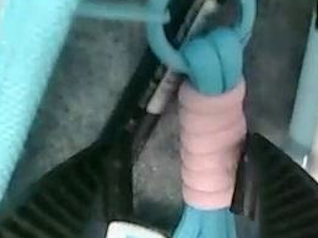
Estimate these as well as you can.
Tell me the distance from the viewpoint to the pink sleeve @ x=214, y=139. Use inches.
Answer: 4.8 in
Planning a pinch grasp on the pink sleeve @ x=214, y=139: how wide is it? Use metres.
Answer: 0.014 m
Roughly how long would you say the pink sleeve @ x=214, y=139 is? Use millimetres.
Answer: 26 mm
